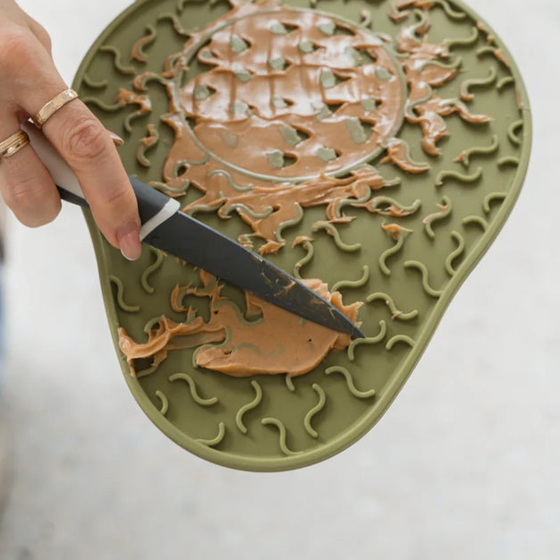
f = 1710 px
the green silicone lick mat at x=329, y=141 range from camera = 822 mm
width (the knife) = 17 mm
est. distance the green silicone lick mat at x=329, y=141 to the knife at x=203, y=245 = 103 mm
the knife camera range = 750 mm
